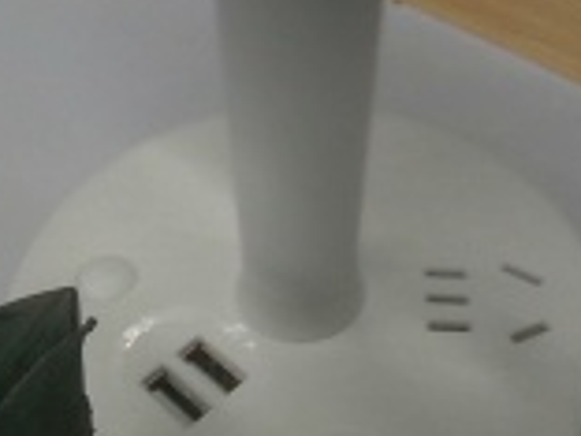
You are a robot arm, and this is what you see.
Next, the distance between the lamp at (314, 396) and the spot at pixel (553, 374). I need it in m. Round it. About 0.04 meters, straight-line.
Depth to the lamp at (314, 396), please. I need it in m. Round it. 0.14 meters from the camera.
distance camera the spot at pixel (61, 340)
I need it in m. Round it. 0.09 meters, roughly.
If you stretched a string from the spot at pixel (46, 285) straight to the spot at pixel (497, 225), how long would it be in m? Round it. approx 0.09 meters
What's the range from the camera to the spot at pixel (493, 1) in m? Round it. 0.32 meters, roughly.
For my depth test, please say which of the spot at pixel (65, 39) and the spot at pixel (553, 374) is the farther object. The spot at pixel (65, 39) is the more distant one.
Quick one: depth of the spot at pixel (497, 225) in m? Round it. That's 0.17 meters.
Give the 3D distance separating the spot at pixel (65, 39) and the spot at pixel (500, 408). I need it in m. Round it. About 0.19 meters apart.
